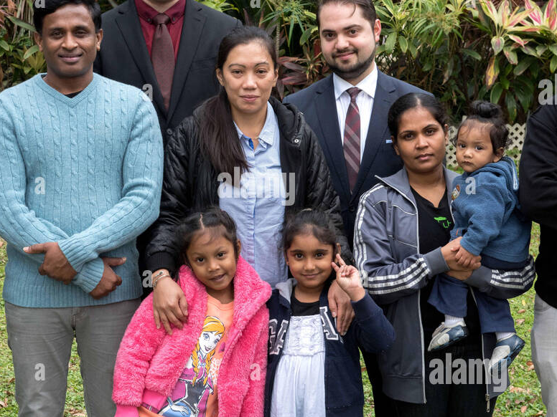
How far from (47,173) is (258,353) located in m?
1.12

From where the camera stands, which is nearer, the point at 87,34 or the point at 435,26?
the point at 87,34

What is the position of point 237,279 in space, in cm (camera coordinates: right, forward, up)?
(-16, 340, -28)

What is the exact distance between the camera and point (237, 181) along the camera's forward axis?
11.5 ft

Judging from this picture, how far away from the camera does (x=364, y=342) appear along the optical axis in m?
3.39

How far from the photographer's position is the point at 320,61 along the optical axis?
9397 mm

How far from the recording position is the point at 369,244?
350 centimetres

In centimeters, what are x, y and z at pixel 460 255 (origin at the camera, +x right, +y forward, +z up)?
(71, 335, -18)

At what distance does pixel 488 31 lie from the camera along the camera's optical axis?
928cm

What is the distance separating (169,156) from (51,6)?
775 millimetres

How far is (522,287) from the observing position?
3488mm

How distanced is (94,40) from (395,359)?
181 centimetres

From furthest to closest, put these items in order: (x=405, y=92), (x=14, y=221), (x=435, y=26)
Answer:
(x=435, y=26) > (x=405, y=92) > (x=14, y=221)

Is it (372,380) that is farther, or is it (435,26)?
(435,26)

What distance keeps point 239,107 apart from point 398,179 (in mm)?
726

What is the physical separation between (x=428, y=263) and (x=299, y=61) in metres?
6.45

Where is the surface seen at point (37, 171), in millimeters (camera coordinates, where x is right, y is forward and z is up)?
(-978, 3468, 150)

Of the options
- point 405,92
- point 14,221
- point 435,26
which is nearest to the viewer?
point 14,221

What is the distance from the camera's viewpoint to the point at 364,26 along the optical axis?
3.98m

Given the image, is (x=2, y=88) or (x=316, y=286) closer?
(x=316, y=286)

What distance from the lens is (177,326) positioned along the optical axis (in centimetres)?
336

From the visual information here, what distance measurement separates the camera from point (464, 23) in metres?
9.49

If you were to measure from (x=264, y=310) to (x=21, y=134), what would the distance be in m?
1.20
